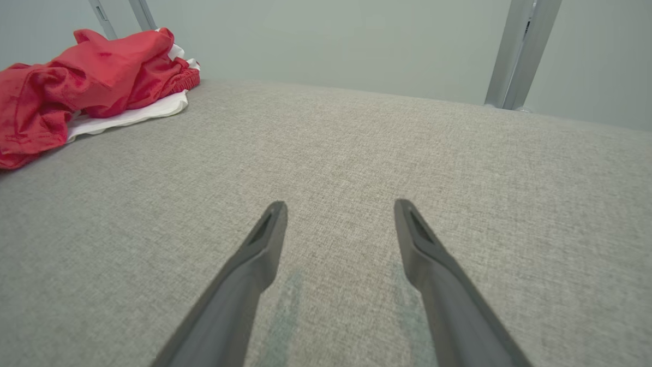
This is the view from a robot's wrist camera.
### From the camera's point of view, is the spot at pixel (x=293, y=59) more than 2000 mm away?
Nope

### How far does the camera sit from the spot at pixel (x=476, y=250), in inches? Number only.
5.0

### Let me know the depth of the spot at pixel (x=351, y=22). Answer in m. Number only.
0.573

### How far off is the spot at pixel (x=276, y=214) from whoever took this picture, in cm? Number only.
9.7

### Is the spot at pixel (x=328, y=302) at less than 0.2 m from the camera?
Yep

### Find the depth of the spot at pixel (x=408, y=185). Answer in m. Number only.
0.168

